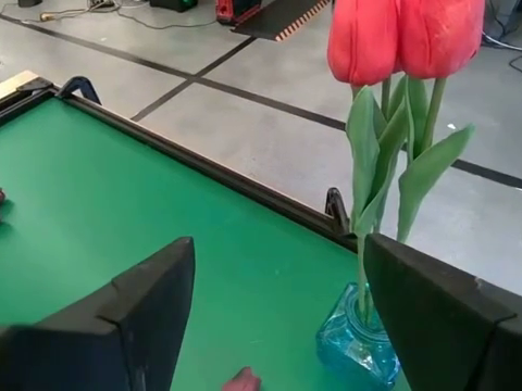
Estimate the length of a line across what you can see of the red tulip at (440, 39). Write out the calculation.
Real size ≈ 3.2 cm
Opposite edges: (399, 39), (480, 39)
Size in the image = 480 − 399 = 81 px
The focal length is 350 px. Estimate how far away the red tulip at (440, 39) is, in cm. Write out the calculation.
Depth = focal length × real size / size in the image = 350 × 3.2 / 81 = 13.8 cm
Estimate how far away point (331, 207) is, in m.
0.472
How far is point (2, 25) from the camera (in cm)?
340.0
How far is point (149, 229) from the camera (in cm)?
50.6
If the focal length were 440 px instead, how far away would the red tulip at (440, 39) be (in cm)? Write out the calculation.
Depth = focal length × real size / size in the image = 440 × 3.2 / 81 = 17.4 cm
